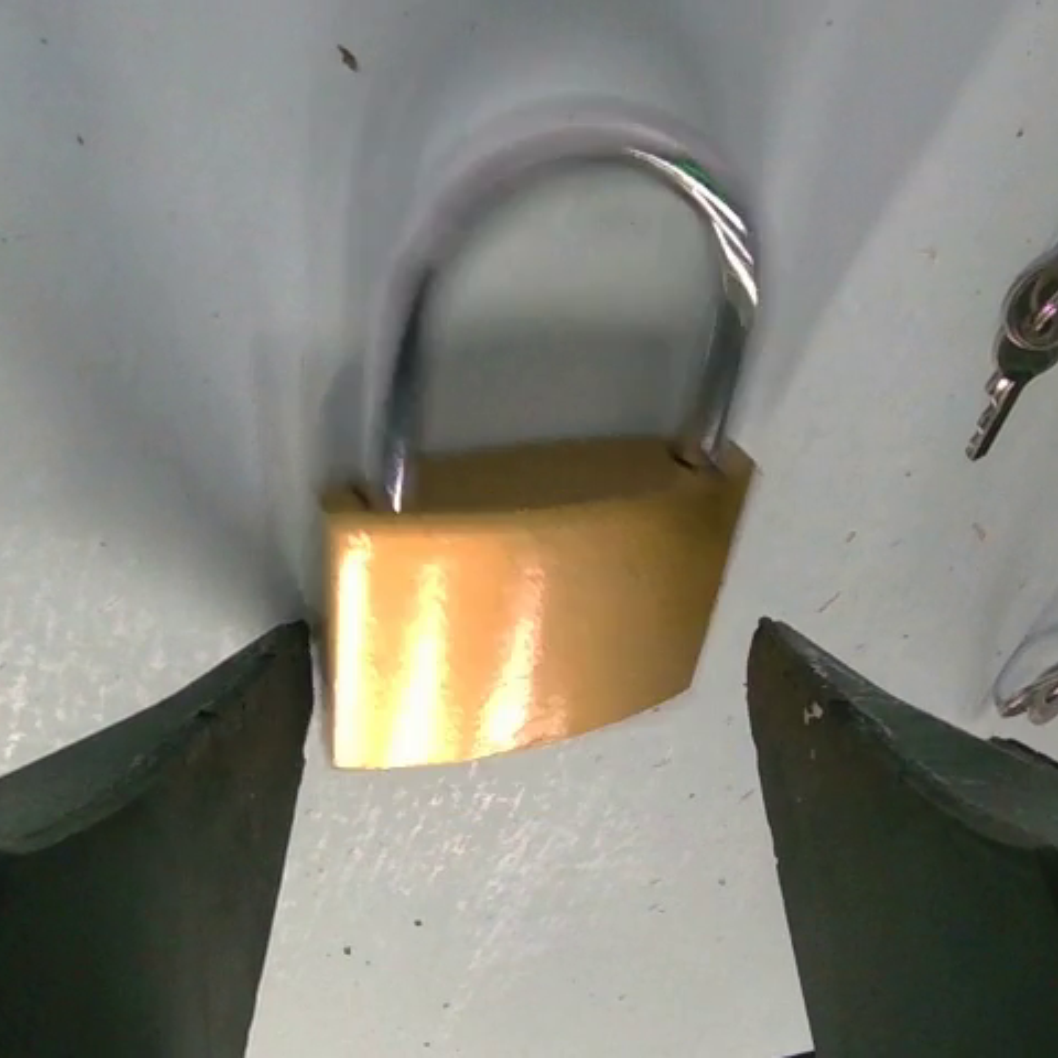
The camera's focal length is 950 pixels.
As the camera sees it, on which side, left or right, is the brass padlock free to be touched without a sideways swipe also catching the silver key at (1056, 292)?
left

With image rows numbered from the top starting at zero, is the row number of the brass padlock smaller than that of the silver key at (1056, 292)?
no

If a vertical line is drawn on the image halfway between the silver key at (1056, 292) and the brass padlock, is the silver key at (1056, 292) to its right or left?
right

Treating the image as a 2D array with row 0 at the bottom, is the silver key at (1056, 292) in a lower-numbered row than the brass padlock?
no

